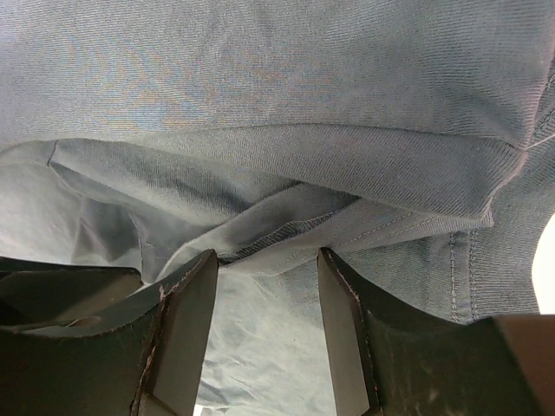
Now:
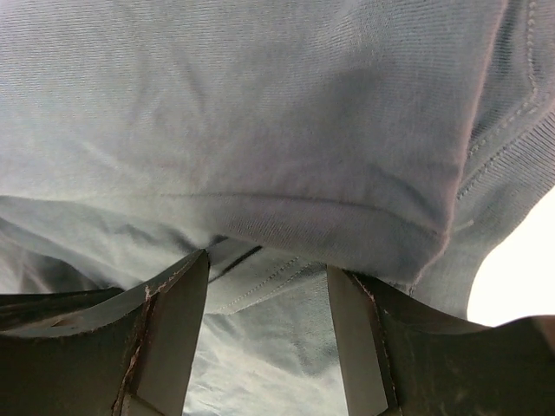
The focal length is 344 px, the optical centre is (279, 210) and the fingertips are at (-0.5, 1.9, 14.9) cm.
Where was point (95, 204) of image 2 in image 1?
[156, 143]
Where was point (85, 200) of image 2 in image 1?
[147, 140]
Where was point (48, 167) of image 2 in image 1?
[118, 105]
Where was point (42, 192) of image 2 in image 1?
[108, 132]
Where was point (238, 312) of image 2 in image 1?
[283, 274]
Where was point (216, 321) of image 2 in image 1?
[261, 284]
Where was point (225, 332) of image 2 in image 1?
[271, 294]
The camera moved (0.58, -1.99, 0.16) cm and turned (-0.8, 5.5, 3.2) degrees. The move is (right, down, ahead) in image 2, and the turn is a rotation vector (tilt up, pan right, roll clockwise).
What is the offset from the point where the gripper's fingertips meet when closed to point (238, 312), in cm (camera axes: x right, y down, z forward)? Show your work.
In image 1: (283, 274)
Lens distortion: small
Corrected for the turn = (283, 274) rotated by (0.8, -5.5, -3.2) degrees = (253, 270)
Disparity in y = 270 − 312 = -42 px
Pixels from centre = 270 − 210 = 60 px
Depth = (focal length × move down − pixels from centre × move ahead) / disparity = (344 × (-1.99) − 60 × 0.16) / (-42) = (-684.56 − 9.6) / (-42) = -694.16 / (-42) = 16.5 cm
Right of the camera = (x − centre x) × depth / focal length = (238 − 279) × 16.5 / 344 = -2.0 cm
Down from the camera = (y − centre y) × depth / focal length = (312 − 210) × 16.5 / 344 = 4.9 cm
Offset = (right, down, depth) − fingertips = (-2.0, 4.9, 16.5) − (-0.5, 1.9, 14.9) = (-1.5, 3.0, 1.6) cm
Would closing now pinch that exact spot? no
